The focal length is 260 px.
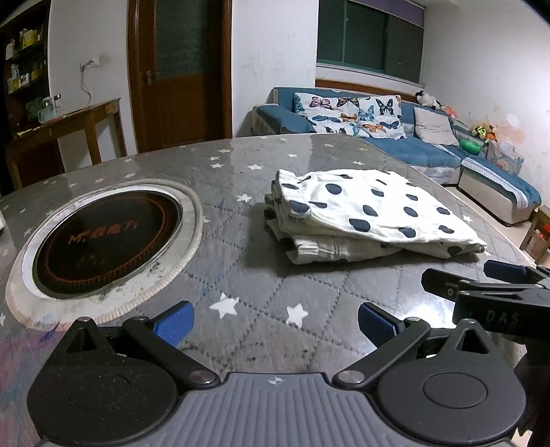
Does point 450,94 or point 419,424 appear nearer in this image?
point 419,424

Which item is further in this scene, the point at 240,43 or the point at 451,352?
the point at 240,43

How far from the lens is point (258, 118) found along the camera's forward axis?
5.956 ft

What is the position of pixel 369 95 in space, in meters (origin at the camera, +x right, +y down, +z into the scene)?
(0.885, -1.399, 2.044)

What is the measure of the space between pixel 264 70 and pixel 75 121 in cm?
154.4

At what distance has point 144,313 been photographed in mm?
192

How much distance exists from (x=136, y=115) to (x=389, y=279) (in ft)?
7.416

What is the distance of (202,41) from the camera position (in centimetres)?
167.2

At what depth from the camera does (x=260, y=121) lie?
1.774m

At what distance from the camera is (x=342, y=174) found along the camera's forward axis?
0.335 meters

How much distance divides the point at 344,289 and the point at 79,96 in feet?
7.991

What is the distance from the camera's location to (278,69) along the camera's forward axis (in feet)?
6.048

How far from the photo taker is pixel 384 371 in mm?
62

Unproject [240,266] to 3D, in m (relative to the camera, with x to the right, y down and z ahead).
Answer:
(-0.034, 0.024, 0.242)

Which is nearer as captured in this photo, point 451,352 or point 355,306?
point 451,352

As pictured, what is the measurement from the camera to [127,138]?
5.908 feet

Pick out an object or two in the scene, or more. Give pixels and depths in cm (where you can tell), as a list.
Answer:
- side table [62,134]
- blue sofa [411,143]: 198.8 cm
- grey star-quilted table [275,282]: 22.7 cm

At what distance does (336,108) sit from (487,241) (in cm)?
202.5
